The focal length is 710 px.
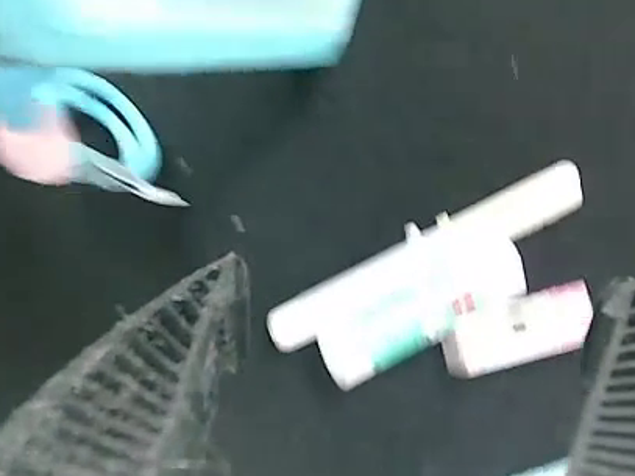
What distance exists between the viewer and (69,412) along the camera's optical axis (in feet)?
0.304

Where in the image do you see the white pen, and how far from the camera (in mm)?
[432, 256], 276 mm

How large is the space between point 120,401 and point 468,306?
0.201 meters

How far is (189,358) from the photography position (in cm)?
10.3

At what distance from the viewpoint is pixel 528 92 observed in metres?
0.296

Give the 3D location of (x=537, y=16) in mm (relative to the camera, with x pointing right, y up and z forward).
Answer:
(94, 95, 301)

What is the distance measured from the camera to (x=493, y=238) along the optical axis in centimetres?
28.4

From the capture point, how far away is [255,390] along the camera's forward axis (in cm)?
25.6

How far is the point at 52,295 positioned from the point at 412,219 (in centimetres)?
13.5

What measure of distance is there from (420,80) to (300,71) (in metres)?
0.050

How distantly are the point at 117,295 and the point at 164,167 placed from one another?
1.91 inches

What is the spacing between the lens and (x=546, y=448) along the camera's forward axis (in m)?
0.282

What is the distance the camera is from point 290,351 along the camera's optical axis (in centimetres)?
26.1

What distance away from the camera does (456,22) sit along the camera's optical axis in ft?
0.954

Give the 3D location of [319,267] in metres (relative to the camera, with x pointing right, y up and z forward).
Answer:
(0.001, -0.011, 0.266)
